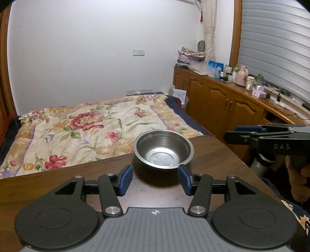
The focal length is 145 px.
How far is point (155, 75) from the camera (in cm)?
208.2
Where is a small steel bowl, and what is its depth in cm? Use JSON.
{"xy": [163, 151], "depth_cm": 35.5}
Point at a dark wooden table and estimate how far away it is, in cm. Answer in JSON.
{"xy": [58, 180], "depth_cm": 24.6}
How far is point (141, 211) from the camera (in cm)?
6.0
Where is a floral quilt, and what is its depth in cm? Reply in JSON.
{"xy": [87, 124], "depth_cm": 93.0}
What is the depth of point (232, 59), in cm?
151.9
